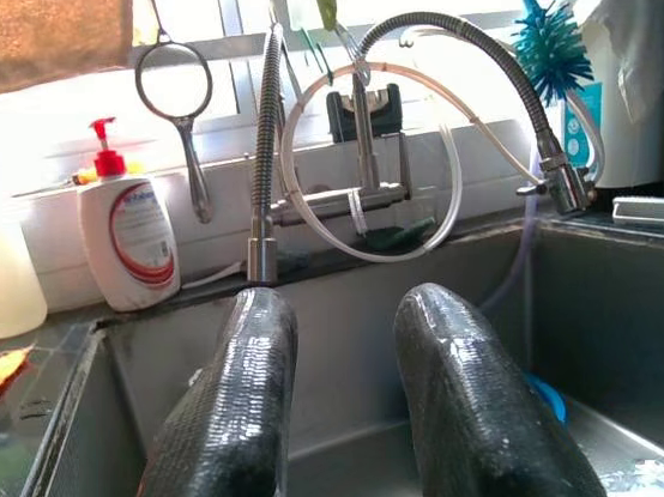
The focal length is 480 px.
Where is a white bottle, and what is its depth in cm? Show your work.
Position in the image: (126, 231)
Edges: (98, 120), (145, 307)
Apparent size = √((145 − 98)² + (307 − 120)²) = 193 px
Real size ≈ 18.8 cm
Distance from the camera = focal length × real size / apparent size = 480 × 18.8 / 193 = 46.8 cm
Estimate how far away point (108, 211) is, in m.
0.47
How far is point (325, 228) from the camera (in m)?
0.52
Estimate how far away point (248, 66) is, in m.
0.56
